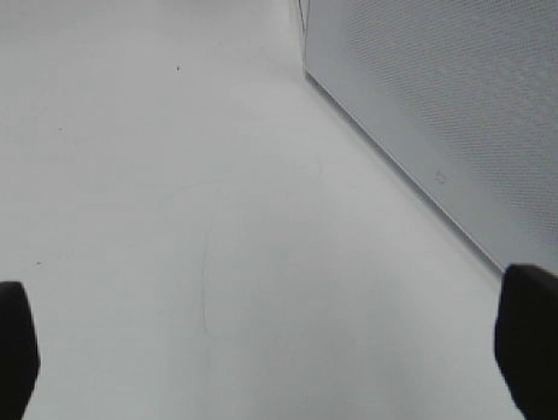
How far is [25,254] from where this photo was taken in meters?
0.432

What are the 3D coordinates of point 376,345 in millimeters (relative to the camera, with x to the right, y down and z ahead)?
(64, 89, 392)

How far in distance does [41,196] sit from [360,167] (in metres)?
0.256

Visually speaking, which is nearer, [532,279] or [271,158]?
[532,279]

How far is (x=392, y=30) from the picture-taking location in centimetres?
41.2

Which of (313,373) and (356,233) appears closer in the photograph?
(313,373)

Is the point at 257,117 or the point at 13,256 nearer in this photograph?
the point at 13,256

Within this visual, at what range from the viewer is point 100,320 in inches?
15.76

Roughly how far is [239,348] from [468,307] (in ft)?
0.521

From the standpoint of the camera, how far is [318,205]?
464 mm

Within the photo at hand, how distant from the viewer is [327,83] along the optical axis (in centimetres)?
52.4

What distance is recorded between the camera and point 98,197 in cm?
46.6

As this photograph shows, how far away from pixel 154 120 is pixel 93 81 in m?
0.081

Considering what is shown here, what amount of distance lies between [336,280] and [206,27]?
32.2cm

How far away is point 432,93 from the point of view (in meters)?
0.402

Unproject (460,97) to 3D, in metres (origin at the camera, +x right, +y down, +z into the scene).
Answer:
(0.115, -0.071, 0.378)

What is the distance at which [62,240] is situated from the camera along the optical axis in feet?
1.445

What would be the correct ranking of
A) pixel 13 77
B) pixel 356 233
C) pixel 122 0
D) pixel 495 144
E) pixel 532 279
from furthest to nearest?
pixel 122 0
pixel 13 77
pixel 356 233
pixel 495 144
pixel 532 279

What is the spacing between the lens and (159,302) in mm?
410

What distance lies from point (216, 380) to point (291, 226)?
0.430 feet

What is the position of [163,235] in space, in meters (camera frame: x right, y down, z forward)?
(-0.087, 0.019, 0.444)

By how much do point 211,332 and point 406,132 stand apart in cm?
20.4

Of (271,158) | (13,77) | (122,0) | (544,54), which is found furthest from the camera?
(122,0)
